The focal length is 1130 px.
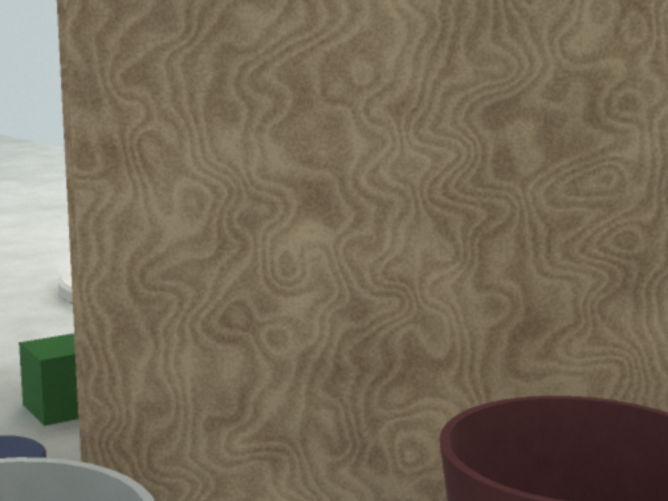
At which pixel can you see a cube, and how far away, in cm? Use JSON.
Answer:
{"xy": [49, 378], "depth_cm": 60.7}

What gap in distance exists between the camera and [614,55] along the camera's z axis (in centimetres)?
42.4

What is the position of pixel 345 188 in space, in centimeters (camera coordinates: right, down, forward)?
(0.4, -2.4, 43.3)

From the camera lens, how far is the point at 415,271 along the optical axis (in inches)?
17.38

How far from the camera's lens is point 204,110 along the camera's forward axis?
42.6cm

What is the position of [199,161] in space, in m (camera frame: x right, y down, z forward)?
(-0.051, -0.034, 0.430)

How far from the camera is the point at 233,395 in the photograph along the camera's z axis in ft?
1.481

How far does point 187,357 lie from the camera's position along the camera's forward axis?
447mm

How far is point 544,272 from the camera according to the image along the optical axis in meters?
0.442

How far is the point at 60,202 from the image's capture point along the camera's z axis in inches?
49.79

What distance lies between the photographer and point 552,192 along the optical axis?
0.436 m
